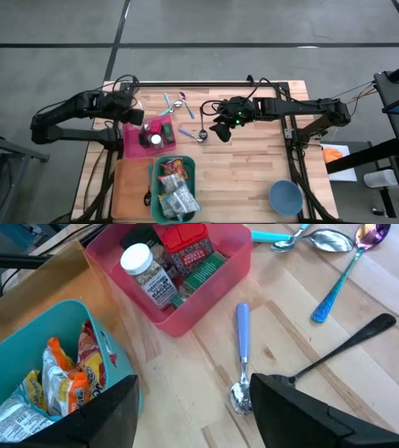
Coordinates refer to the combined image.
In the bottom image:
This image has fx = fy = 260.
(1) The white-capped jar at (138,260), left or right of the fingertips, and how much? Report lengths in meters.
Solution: 0.060 meters to the left
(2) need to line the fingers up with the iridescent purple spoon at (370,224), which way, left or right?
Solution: right
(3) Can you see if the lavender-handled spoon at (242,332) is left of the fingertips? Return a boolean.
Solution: false
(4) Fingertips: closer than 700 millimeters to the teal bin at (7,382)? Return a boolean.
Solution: true
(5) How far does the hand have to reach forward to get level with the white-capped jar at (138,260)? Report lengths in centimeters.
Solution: 27.1 centimeters
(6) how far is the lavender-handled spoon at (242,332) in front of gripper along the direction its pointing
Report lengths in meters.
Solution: 0.249 meters
